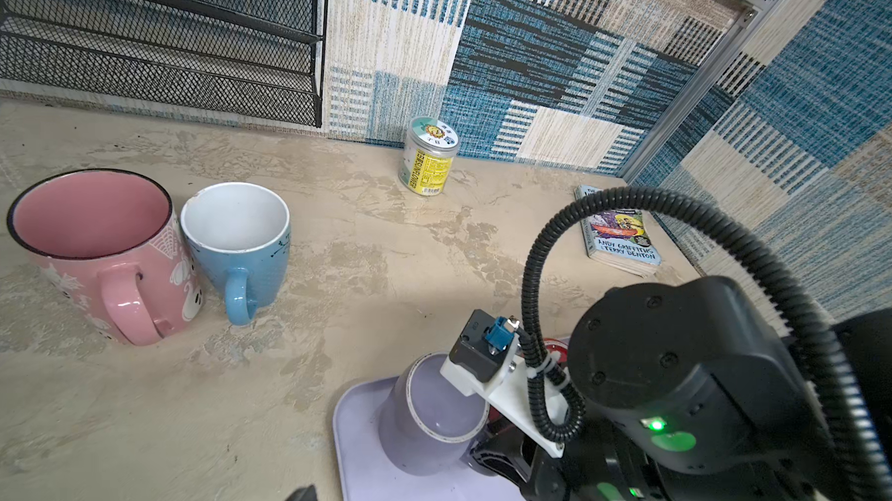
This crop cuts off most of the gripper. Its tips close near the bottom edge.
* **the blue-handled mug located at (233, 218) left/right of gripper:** left
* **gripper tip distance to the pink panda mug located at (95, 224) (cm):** 35
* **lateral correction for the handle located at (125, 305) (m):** left: 0.21
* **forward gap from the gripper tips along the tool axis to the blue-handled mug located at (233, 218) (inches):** 10
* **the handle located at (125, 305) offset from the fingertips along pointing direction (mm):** 133
